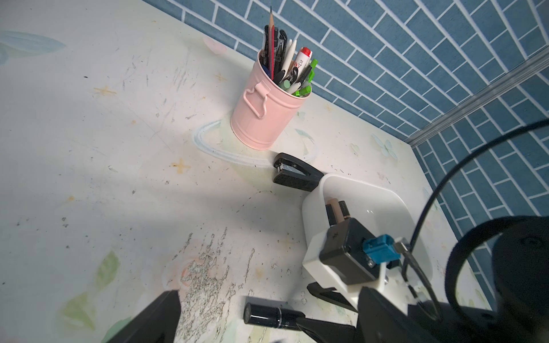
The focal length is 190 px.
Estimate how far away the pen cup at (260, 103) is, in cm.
28.1
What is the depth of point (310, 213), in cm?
29.6
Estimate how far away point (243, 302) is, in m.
0.229
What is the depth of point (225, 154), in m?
0.308
